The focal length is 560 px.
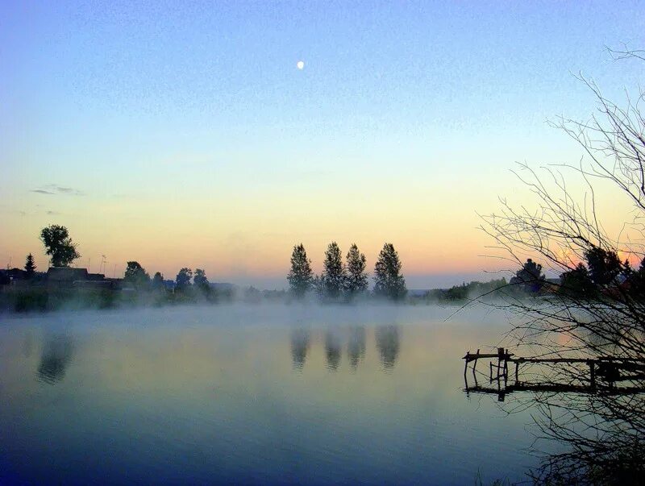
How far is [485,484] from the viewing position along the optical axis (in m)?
14.9

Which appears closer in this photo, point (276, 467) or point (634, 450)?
point (634, 450)

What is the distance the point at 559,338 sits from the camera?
47656 mm

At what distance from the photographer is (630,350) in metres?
5.77

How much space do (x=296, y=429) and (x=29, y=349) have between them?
116ft

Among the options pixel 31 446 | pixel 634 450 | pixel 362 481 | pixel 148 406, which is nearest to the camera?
pixel 634 450

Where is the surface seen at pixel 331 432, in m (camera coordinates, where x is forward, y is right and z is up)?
(20.52, 0.34, -6.97)

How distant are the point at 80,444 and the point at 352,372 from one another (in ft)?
64.0

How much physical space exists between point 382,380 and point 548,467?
17.8 metres

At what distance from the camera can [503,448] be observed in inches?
716

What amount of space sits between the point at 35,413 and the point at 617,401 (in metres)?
24.2

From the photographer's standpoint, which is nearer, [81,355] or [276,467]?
[276,467]

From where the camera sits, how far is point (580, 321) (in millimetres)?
6082

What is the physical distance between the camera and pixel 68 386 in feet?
101

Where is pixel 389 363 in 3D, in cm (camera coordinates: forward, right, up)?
(3997, 482, -867)

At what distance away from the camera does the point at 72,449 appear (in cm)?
1877

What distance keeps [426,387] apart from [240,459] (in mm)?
14659

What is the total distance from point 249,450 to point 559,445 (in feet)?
33.7

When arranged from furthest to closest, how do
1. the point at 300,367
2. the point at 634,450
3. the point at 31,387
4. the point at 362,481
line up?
the point at 300,367 → the point at 31,387 → the point at 362,481 → the point at 634,450

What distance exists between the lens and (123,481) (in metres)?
15.7

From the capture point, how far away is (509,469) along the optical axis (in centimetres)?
1611

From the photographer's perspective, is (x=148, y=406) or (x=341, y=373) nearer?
(x=148, y=406)

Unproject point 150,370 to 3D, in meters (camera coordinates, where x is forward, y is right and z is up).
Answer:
(36.38, -11.23, -8.31)
